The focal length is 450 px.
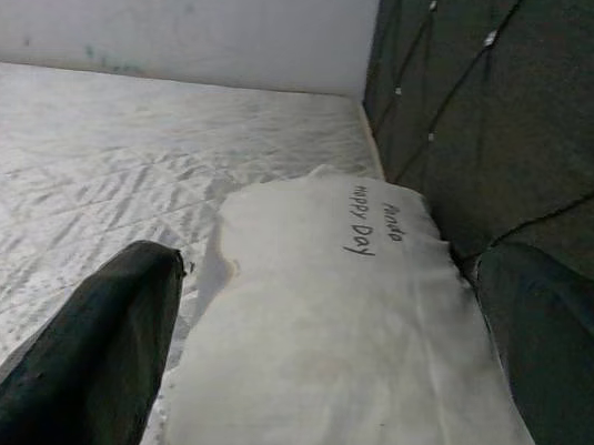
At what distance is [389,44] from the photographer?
3.390 feet

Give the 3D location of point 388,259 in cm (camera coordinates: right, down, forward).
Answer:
(9.2, 3.8, 45.7)

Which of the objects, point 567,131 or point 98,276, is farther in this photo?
point 567,131

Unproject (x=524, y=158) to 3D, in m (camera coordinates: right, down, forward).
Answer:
(0.213, -0.060, 0.425)

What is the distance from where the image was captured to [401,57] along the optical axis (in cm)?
91.7

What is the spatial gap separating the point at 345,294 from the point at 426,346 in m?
0.082

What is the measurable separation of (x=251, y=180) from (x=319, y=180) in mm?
310

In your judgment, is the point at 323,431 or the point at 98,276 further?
the point at 323,431

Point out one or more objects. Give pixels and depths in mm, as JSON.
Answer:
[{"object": "white pillow", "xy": [363, 335], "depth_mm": 369}, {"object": "bed", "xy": [62, 181], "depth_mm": 840}, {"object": "dark headboard", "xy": [494, 92], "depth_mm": 499}]

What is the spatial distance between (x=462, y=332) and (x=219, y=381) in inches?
8.47

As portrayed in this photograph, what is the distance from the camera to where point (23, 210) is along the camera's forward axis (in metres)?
0.754

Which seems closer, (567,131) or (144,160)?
(567,131)

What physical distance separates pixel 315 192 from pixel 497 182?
0.214 metres

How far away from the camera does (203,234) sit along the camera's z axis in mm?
746

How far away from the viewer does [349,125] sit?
3.823 feet

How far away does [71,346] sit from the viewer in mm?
61

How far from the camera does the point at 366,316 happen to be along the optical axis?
386 millimetres

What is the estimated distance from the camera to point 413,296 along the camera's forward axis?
1.363ft
